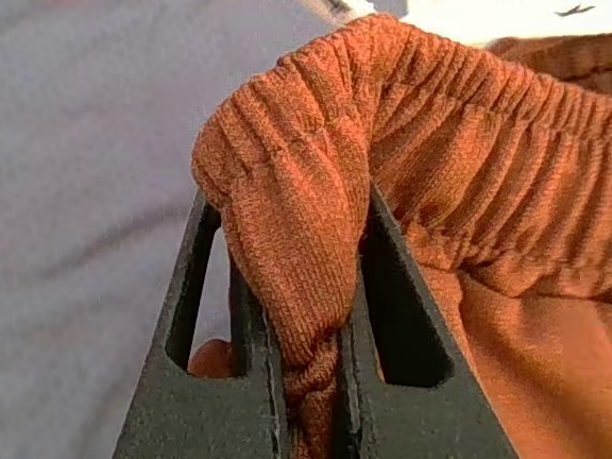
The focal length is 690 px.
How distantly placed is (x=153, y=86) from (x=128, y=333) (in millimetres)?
119

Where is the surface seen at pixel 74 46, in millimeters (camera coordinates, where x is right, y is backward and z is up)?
(-111, -314, 87)

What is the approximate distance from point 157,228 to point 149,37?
99mm

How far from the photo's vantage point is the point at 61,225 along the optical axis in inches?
11.40

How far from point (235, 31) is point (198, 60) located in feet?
0.10

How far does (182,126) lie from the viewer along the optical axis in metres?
0.33

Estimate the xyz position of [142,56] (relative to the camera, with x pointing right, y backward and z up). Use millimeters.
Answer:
(-81, -328, 85)

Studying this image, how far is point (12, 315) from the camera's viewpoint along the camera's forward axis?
0.27 meters

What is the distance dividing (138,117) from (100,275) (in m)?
0.08

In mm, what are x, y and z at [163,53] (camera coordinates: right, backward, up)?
(-72, -334, 88)

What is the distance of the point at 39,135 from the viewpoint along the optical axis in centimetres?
29.5

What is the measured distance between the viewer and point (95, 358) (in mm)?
285

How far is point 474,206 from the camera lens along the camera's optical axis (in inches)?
5.88

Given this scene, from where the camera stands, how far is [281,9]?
14.67 inches

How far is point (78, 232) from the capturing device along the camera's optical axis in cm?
29.2

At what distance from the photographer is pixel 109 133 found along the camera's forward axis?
1.017 feet
